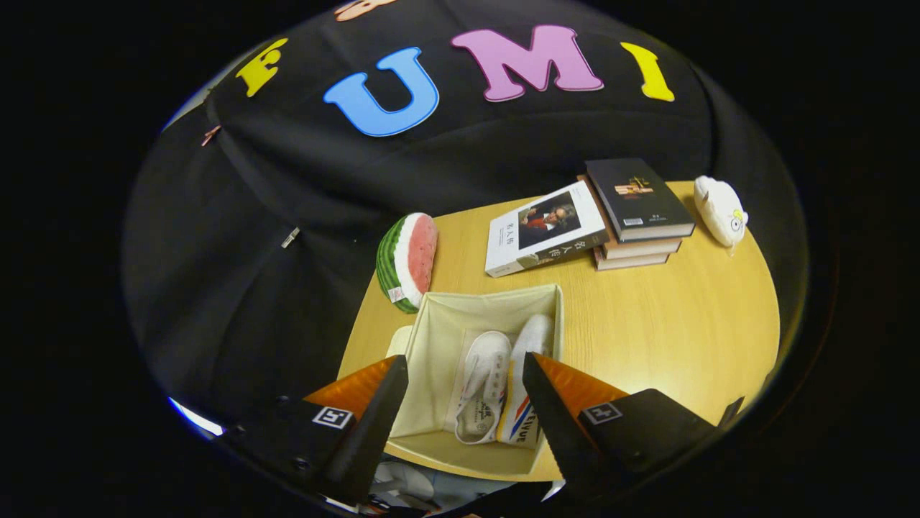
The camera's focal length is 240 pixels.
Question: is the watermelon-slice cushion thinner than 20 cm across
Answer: yes

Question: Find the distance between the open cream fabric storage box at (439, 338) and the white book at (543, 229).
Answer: 31.0 cm

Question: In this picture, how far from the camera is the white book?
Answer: 45.1 cm

